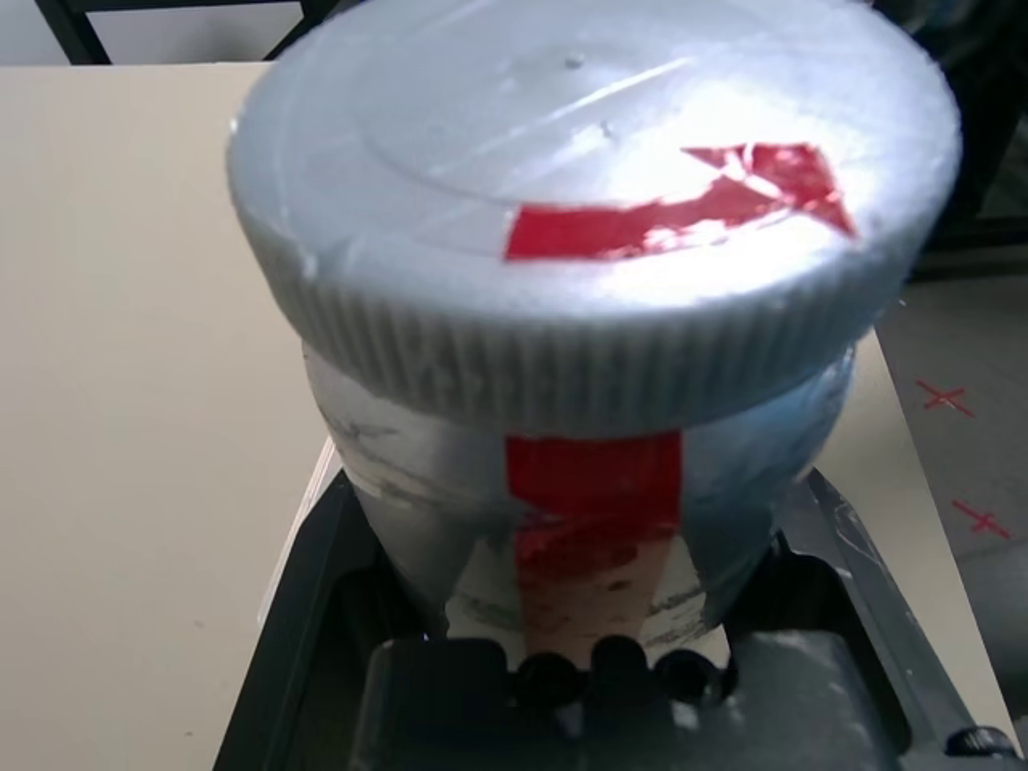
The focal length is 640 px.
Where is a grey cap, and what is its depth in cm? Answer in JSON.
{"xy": [569, 217], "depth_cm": 4.7}
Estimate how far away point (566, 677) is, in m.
0.063
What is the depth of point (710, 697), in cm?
6.1
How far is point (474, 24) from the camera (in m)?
0.064
